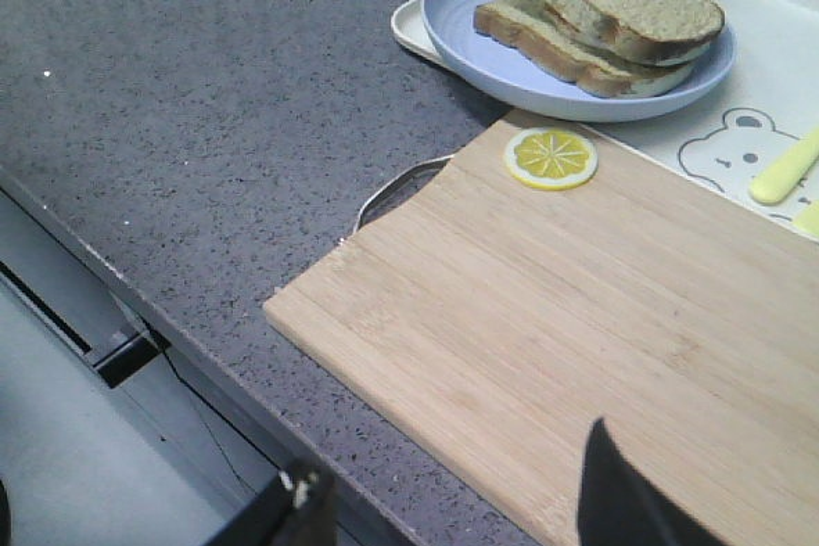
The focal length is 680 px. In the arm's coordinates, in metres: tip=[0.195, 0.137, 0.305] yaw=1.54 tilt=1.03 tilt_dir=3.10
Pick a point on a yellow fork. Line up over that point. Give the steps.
Yellow fork: pixel (811, 146)
Going straight down, the gripper lands: below the image
Error right in the image ≈ 0.242 m
Error up in the image ≈ 0.320 m
Image right, in the arm's axes = (cos(yaw), sin(yaw)) = (cos(1.54), sin(1.54)) = (0.031, 1.000)
Image up, in the arm's axes = (-sin(yaw), cos(yaw)) = (-1.000, 0.031)
Move = error right × image right + error up × image up = 0.242 × (0.031, 1.000) + 0.320 × (-1.000, 0.031) = (-0.312, 0.252) m
Goal = tip + move = (0.195, 0.137) + (-0.312, 0.252) = (-0.117, 0.389) m
Length of the move = √((-0.312)² + 0.252²) = 0.401 m
Lined up before moving (within 0.02 m)? 0.401 ≥ 0.02, so no
